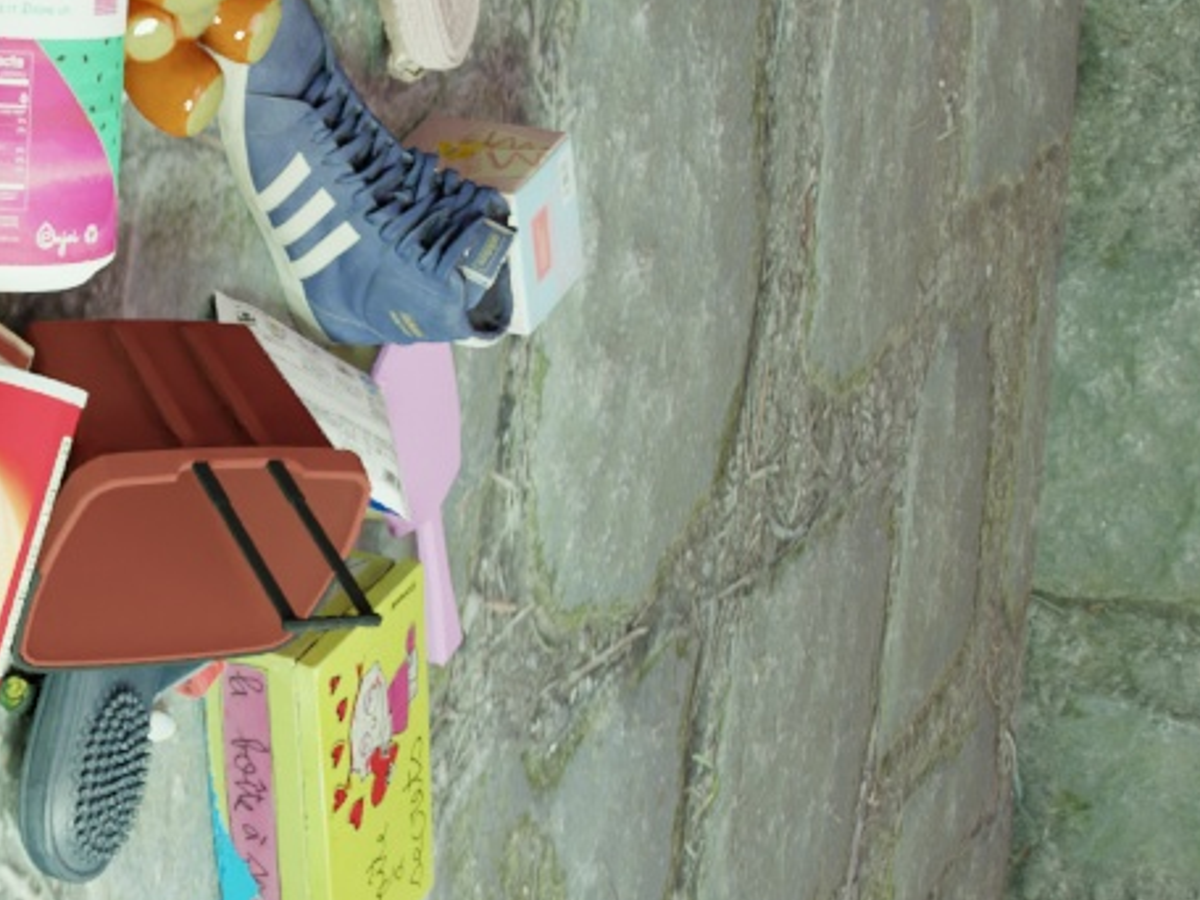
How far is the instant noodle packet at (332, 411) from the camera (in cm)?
123.7
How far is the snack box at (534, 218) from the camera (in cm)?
137.5
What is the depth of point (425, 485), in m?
1.370
